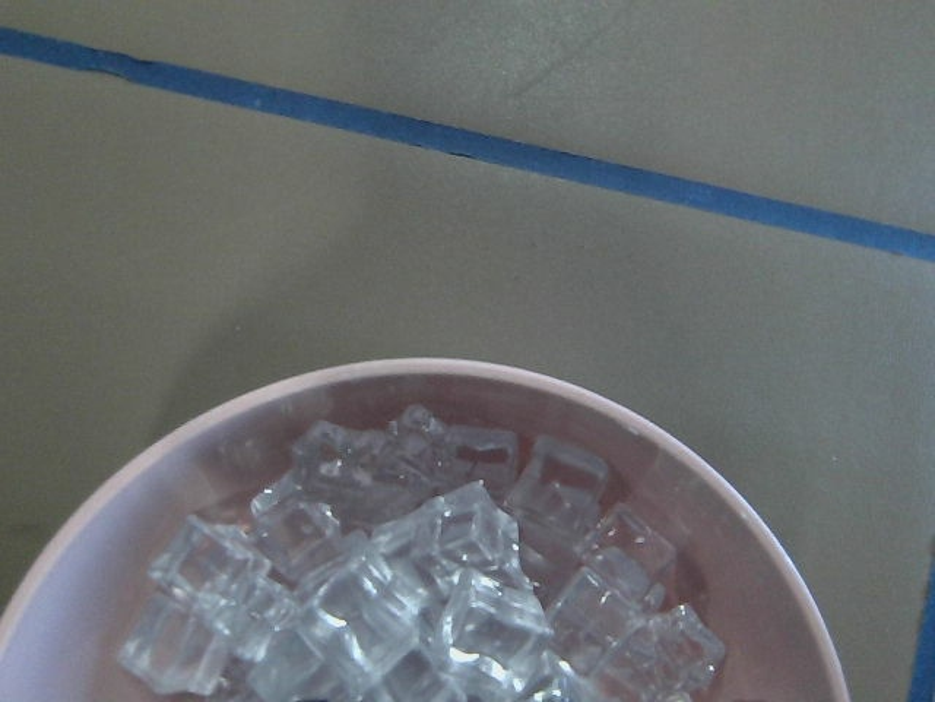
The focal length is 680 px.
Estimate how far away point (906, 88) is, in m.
0.261
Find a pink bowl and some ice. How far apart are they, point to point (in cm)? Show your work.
Pink bowl: at (69, 614), depth: about 16.6 cm
Ice: at (173, 651), depth: about 19.4 cm
Offset in the image plane: about 2.5 cm
Depth offset = 19.4 - 16.6 = 2.8 cm
Total distance = sqrt(offset in the image plane^2 + depth offset^2) = sqrt(2.5^2 + 2.8^2) = 3.8 cm
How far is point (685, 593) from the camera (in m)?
0.201
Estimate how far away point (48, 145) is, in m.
0.249
